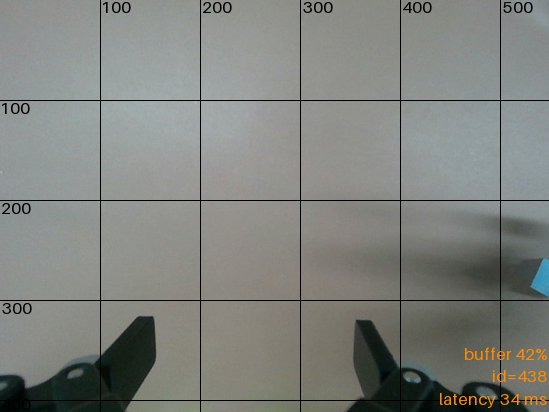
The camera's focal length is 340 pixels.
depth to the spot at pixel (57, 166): 61.7 centimeters
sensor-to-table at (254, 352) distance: 65.6 centimeters
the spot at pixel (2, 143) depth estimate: 61.4 centimeters
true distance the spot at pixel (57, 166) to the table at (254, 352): 50.7 centimeters
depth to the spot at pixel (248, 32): 57.4 centimeters
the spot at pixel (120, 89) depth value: 59.4 centimeters
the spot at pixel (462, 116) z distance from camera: 58.2 centimeters
